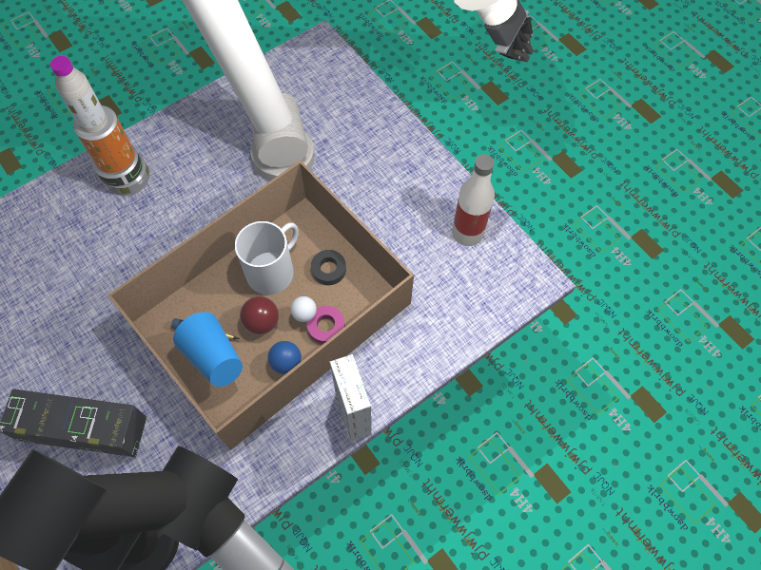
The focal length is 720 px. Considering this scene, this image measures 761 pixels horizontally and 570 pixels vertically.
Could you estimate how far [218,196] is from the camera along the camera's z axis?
139.3 cm

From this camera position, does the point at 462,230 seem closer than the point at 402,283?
No

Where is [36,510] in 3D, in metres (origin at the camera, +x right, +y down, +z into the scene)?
(-0.351, 0.231, 0.740)

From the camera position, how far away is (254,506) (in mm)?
1154

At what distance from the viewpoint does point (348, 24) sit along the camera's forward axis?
8.265ft

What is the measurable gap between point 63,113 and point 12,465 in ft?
4.968

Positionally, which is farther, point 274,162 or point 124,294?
point 274,162

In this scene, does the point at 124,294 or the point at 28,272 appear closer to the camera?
the point at 124,294

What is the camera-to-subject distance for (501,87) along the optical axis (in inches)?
94.78

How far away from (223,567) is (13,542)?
0.277 metres

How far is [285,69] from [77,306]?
64.0 centimetres

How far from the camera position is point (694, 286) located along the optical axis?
2109 millimetres

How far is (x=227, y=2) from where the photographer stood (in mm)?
1025

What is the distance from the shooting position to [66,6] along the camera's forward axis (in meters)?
2.546

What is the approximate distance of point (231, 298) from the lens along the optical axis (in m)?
1.301

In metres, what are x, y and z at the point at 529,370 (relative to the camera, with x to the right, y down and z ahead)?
(0.411, 0.238, 1.999)

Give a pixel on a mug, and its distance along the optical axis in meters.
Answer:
(263, 251), 1.328 meters

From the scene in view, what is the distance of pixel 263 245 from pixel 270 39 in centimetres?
142.0
